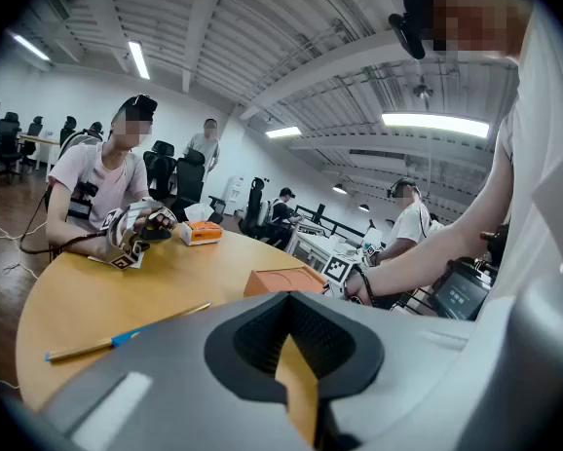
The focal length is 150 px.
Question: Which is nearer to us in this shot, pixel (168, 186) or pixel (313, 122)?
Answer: pixel (168, 186)

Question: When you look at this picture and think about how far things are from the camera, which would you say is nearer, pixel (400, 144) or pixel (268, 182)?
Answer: pixel (400, 144)

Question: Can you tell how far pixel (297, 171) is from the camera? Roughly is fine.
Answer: 5.3 m

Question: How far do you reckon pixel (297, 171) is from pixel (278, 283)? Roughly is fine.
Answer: 5.3 m

